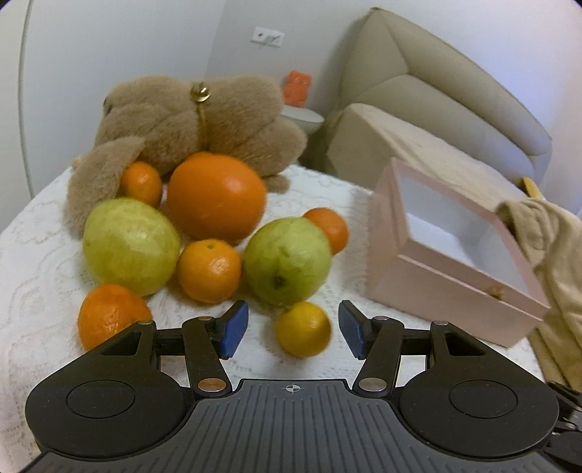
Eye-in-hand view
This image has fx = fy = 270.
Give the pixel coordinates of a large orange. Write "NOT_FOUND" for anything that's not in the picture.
x=216, y=197
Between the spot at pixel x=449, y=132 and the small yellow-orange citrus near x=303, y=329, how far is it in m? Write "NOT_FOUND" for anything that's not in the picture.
1.601 meters
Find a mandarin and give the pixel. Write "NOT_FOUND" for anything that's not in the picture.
x=209, y=271
